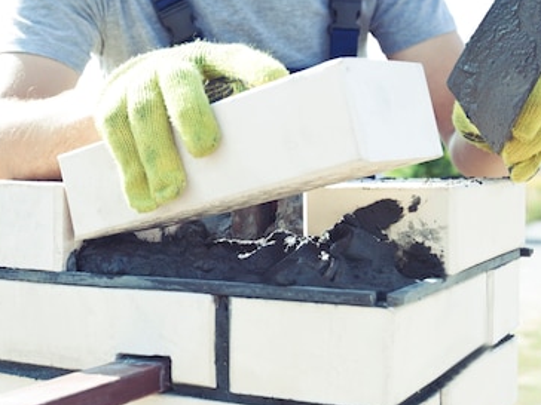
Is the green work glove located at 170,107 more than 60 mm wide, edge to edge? Yes
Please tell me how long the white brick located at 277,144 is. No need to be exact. 259 mm
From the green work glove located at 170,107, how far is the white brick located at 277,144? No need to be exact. 78 mm
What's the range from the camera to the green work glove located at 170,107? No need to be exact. 891 mm
